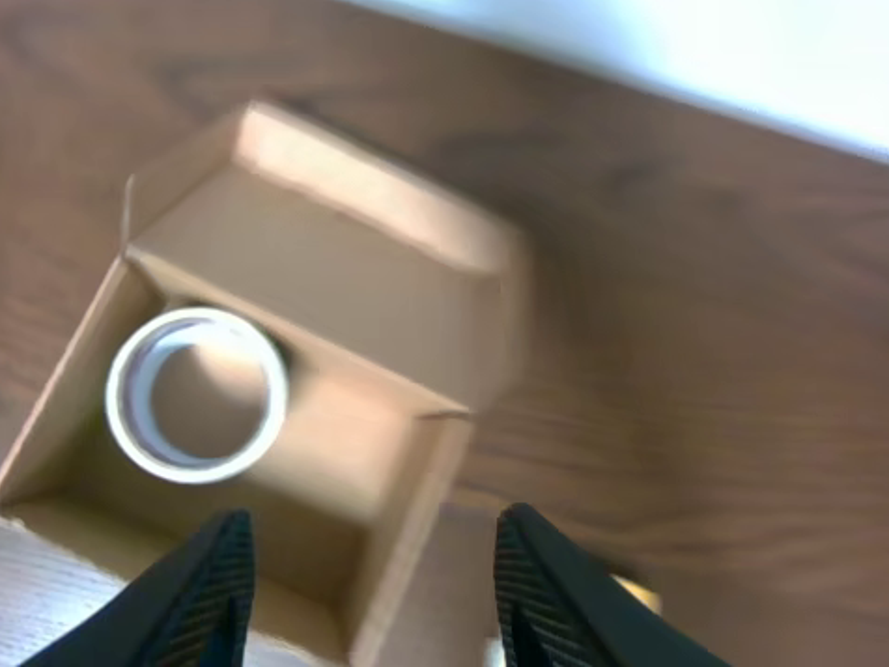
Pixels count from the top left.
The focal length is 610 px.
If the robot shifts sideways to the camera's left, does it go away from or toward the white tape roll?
toward
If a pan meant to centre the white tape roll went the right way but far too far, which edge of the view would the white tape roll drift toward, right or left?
right
